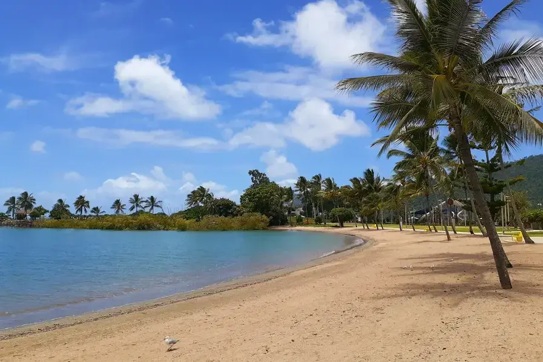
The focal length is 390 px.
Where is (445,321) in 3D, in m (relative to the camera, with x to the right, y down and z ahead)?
(2.78, 2.24, 6.23)

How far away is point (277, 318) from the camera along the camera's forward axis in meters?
7.86

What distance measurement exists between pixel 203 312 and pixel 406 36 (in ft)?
27.5

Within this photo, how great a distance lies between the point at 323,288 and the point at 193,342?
5.58 m

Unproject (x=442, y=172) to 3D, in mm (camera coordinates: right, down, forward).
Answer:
(12600, -601, 28688)

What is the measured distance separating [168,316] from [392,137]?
271 inches

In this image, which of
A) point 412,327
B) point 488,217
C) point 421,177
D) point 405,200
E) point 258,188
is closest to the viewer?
point 412,327

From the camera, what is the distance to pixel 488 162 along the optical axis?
25.6 m

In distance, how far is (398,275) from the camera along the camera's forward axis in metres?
12.1

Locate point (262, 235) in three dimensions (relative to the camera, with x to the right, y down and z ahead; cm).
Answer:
(-128, 775, 5519)

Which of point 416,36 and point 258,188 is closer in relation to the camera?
point 416,36

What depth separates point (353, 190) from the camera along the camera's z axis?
2291 inches

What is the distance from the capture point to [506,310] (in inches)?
257

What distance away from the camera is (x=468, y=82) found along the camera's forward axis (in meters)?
9.08

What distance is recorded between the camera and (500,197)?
34531mm

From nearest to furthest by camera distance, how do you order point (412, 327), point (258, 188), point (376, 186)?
point (412, 327) < point (376, 186) < point (258, 188)

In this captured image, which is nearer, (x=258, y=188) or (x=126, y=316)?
(x=126, y=316)

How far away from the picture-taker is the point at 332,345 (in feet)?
18.0

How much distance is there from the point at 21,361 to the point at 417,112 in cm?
1013

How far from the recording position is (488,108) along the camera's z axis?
9.28 meters

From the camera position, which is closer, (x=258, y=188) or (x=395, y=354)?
(x=395, y=354)

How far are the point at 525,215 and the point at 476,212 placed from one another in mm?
15910

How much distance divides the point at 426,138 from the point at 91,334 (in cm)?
1172
